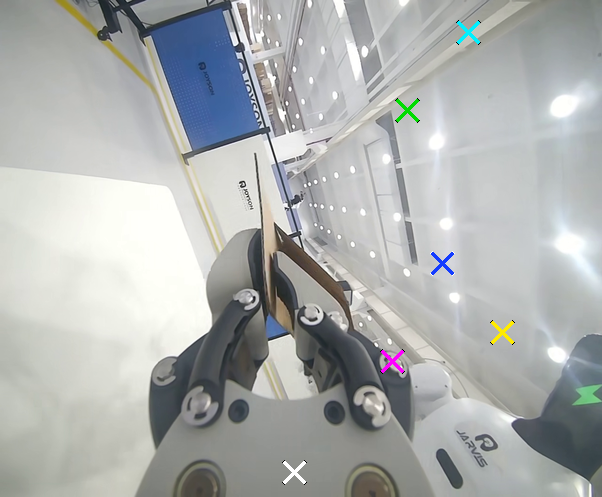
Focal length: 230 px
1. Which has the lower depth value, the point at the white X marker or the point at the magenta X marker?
point at the white X marker
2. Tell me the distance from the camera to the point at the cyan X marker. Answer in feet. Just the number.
8.9
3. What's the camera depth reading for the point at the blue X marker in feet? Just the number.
15.4
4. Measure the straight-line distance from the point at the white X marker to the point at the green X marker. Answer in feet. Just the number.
18.9
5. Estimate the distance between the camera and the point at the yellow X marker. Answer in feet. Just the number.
12.6
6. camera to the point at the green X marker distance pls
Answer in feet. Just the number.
14.4
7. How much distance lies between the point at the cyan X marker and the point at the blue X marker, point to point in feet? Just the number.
12.7
